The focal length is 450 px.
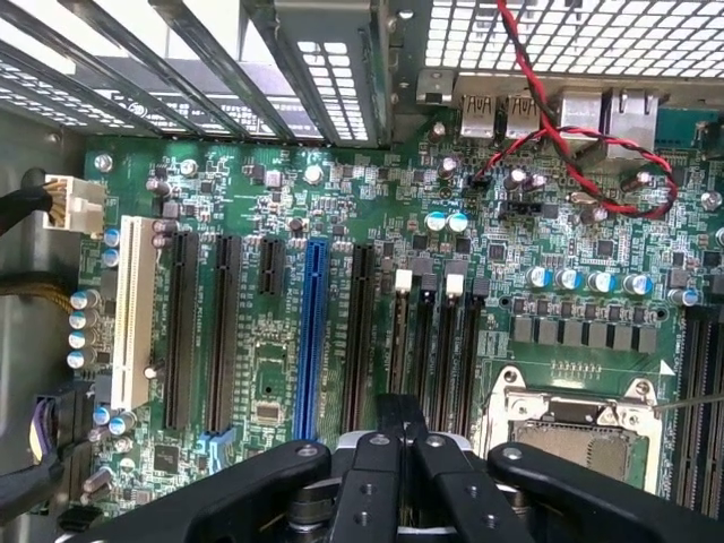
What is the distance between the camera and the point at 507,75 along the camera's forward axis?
15.8 centimetres

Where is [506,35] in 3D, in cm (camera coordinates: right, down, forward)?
(4.4, -7.3, 13.3)

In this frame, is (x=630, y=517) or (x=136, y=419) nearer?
(x=630, y=517)

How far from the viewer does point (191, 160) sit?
0.668 feet

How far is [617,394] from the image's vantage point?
0.630 feet

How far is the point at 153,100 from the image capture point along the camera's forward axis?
15.7 centimetres

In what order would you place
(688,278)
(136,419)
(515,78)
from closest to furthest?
(515,78) → (688,278) → (136,419)

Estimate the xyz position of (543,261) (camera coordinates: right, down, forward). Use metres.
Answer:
(0.079, -0.006, 0.193)

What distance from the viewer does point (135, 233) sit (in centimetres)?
19.2

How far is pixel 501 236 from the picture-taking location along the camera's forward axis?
19.5 cm

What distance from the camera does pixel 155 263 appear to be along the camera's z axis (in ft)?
0.673

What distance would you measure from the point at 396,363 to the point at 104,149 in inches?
6.63

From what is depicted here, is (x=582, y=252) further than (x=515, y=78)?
Yes

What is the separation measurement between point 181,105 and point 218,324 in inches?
3.63

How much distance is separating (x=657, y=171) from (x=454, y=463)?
16.5 cm

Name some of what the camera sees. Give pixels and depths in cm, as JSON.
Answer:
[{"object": "CPU socket", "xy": [571, 434], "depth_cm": 19.3}]

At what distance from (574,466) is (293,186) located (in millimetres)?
155

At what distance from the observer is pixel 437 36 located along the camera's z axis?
137 mm
